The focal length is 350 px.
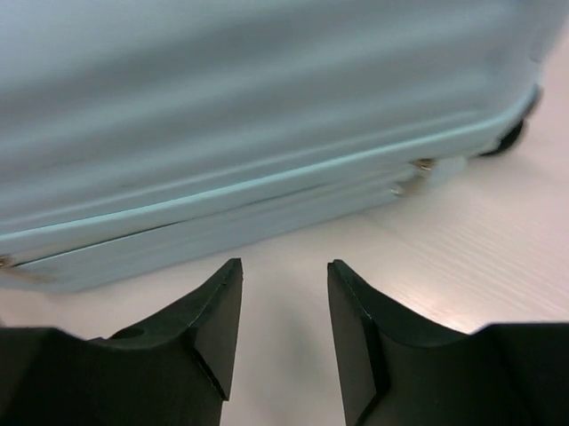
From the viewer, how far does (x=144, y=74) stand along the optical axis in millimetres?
128

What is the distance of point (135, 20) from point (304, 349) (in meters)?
0.25

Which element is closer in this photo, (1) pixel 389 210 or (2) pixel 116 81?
(2) pixel 116 81

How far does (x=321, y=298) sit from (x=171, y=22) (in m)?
0.23

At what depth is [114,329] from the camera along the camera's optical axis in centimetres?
33.4

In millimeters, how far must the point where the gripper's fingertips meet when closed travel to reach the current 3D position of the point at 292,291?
159

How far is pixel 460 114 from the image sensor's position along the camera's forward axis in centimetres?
15.3

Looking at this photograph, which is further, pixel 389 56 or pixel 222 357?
pixel 389 56

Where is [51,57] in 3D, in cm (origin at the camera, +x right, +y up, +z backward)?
(-8.4, 5.6, -12.0)

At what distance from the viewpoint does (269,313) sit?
0.30 metres

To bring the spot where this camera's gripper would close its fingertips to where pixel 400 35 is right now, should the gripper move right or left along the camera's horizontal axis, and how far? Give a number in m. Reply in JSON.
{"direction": "right", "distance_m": 0.040}

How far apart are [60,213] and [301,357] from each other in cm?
20.0

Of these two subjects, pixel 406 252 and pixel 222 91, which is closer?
pixel 222 91

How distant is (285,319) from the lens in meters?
0.29

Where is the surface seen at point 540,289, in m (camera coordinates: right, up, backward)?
(0.183, -0.053, -0.253)

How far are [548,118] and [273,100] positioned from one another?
27.6 cm

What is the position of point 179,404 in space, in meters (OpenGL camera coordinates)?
(-0.021, -0.035, -0.064)

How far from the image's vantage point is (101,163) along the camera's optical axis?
0.524 feet

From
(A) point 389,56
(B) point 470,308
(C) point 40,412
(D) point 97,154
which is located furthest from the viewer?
(B) point 470,308

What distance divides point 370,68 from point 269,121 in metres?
0.05

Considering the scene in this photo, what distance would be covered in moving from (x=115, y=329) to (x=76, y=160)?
9.22 inches

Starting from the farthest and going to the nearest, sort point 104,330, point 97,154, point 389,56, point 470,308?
point 104,330 → point 470,308 → point 97,154 → point 389,56

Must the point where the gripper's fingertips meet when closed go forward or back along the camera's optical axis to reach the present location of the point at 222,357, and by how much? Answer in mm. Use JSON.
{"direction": "back", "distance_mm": 45}

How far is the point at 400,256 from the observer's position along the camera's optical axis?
288mm

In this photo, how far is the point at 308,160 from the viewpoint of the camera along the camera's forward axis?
17.9 centimetres

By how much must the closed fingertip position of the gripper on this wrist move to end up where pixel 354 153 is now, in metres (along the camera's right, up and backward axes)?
(0.035, 0.054, -0.030)

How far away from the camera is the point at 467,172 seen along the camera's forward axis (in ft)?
0.97
